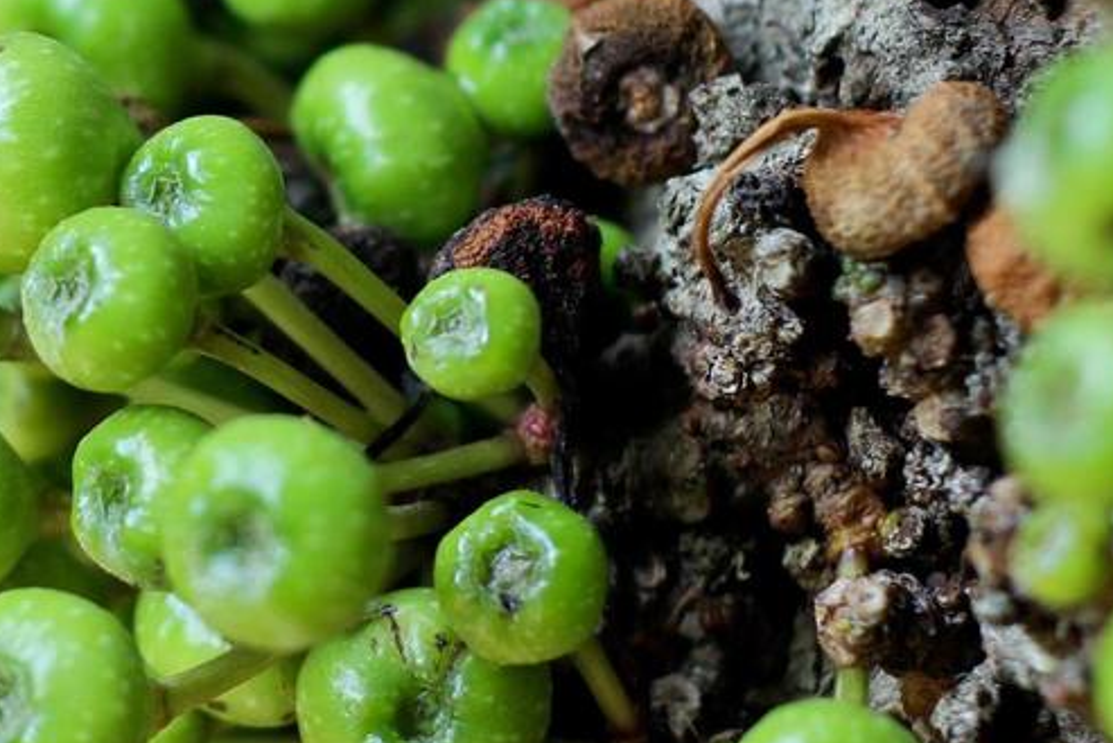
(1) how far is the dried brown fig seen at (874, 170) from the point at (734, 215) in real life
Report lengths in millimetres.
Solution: roughly 13 mm
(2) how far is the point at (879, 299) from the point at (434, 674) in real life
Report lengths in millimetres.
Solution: roughly 44 mm
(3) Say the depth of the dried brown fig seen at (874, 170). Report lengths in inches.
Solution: roughly 10.9 in
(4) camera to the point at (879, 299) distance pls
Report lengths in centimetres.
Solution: roughly 27.7 cm
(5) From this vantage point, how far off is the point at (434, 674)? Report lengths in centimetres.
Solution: roughly 27.6 cm
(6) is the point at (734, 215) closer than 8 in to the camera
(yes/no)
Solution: no
